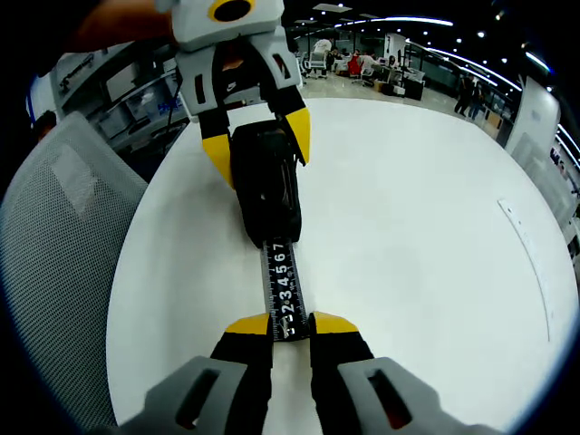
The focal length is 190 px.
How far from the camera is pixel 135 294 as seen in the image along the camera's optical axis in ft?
0.441

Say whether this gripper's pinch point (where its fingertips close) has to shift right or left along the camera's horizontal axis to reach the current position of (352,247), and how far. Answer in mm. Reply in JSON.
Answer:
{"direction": "right", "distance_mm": 47}

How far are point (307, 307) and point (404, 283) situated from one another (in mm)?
84

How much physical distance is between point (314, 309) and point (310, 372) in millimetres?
48

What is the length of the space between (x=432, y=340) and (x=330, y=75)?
18.999ft

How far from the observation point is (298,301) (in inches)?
4.72

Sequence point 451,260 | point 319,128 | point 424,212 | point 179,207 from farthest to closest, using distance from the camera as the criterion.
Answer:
point 319,128 > point 179,207 > point 424,212 > point 451,260

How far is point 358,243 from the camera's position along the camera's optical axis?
6.42 inches

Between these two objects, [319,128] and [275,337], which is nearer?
[275,337]

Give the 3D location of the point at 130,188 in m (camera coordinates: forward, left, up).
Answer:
(0.220, 0.259, 0.057)

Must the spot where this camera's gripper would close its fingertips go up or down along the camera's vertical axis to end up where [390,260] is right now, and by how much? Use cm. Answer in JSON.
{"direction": "up", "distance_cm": 3.0}

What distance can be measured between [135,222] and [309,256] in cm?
23.2

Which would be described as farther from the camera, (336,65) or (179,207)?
(336,65)

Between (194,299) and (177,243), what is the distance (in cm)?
6.8

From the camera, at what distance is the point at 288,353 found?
11.0 centimetres

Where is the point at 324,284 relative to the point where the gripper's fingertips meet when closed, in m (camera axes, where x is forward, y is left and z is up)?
(0.017, -0.020, 0.016)

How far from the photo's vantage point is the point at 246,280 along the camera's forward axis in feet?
0.481

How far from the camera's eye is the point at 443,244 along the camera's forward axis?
0.155 meters

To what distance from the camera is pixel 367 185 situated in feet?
0.691

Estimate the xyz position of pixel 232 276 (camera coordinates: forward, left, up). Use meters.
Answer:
(0.149, 0.050, -0.043)

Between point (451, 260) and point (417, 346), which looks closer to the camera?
point (417, 346)

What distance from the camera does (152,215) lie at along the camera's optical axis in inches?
7.86

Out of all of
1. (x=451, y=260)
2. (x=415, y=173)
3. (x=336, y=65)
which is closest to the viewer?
(x=451, y=260)

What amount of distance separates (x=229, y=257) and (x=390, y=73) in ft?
15.419

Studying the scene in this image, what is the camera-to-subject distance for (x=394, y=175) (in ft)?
0.730

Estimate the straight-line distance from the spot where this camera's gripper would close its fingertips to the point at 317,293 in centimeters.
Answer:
2.1

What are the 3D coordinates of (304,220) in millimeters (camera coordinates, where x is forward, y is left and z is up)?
(182, -11, 4)
